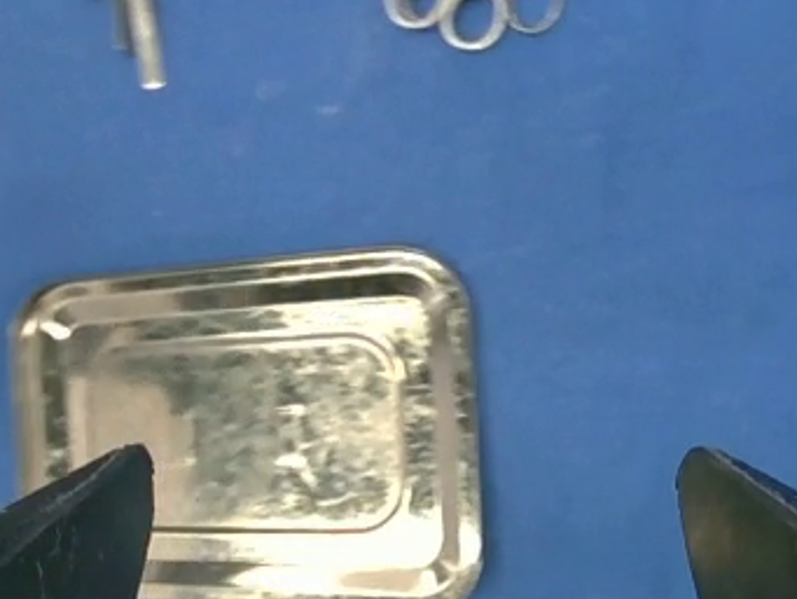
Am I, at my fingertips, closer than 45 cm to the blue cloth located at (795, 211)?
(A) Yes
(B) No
(A) Yes

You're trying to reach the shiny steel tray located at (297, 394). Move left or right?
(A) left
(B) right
(A) left

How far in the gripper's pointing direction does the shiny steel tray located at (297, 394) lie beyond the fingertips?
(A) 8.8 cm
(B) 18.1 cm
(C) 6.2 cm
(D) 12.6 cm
(B) 18.1 cm

